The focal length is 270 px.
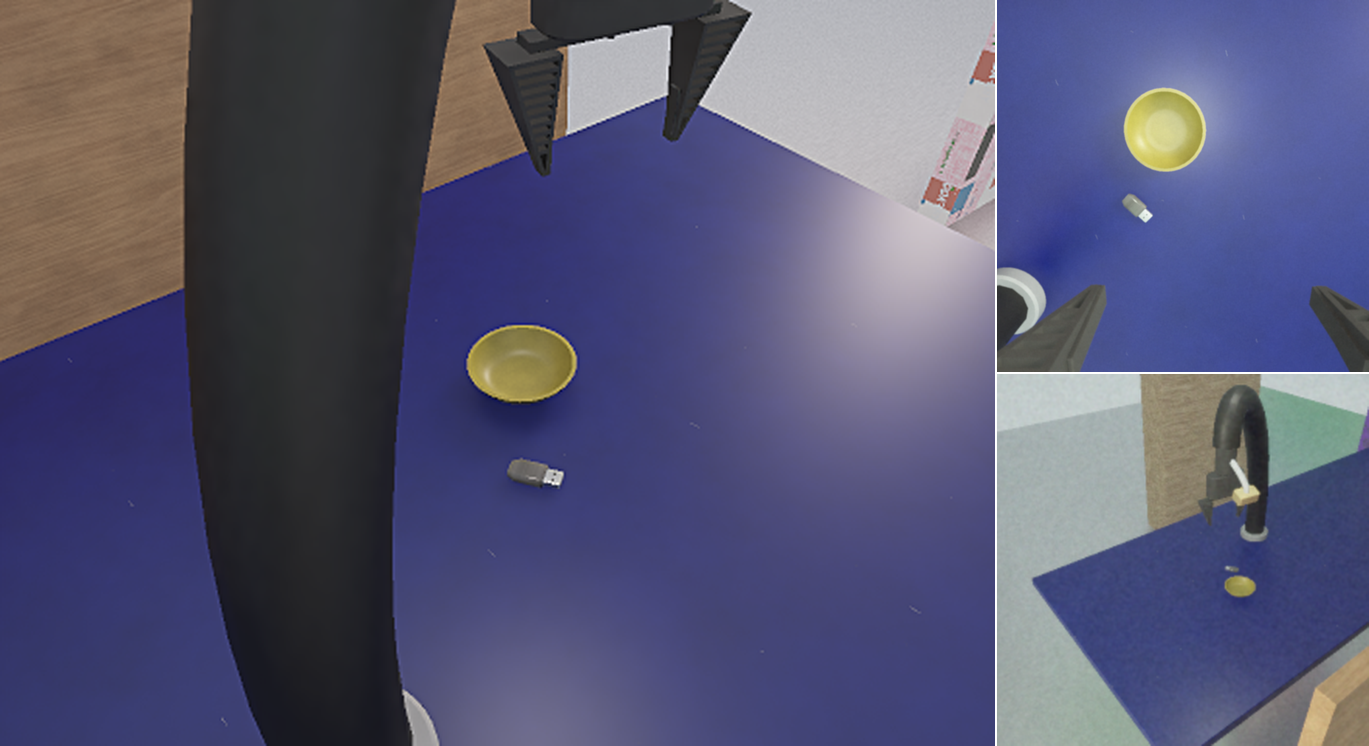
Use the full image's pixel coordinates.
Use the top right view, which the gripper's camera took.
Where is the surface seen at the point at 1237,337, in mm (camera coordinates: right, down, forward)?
(75, 209, 365)

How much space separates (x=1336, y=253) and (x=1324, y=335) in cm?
12.3

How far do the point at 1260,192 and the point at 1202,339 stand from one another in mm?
222

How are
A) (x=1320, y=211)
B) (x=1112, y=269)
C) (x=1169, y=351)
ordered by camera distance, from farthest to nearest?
(x=1169, y=351), (x=1112, y=269), (x=1320, y=211)

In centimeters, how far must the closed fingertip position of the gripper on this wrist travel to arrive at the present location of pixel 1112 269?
26.9

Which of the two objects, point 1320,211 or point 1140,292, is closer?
point 1320,211

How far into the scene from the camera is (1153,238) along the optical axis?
0.33 metres

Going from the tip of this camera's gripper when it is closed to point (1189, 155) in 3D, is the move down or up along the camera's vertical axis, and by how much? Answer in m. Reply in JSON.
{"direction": "up", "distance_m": 0.075}

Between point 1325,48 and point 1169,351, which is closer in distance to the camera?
point 1325,48

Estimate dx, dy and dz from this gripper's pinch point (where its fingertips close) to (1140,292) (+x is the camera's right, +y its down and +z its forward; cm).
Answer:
(-6.6, 9.9, 24.9)

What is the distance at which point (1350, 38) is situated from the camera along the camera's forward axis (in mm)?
268

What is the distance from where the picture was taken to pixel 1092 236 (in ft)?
1.09

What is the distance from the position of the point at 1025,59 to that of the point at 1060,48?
4.1cm

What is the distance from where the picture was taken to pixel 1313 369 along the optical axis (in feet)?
1.23

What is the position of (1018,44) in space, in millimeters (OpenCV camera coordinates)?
(-172, -148, 278)

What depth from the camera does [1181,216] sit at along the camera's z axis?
32.2 centimetres

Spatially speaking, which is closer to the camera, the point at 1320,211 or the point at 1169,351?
the point at 1320,211

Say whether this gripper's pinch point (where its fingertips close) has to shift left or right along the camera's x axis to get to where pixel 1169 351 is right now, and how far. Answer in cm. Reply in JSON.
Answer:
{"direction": "left", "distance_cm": 2.9}

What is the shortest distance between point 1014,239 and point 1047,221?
0.05 meters

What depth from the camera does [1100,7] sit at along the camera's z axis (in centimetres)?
26.7

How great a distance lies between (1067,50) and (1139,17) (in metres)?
0.08

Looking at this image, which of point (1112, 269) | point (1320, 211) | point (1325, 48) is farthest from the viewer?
point (1112, 269)

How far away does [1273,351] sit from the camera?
37.0cm

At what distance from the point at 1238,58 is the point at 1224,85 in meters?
0.03

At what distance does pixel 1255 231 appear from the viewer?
324mm

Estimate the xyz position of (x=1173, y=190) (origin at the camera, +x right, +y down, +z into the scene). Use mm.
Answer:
(-11, 5, 314)

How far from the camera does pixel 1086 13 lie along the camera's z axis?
0.27 m
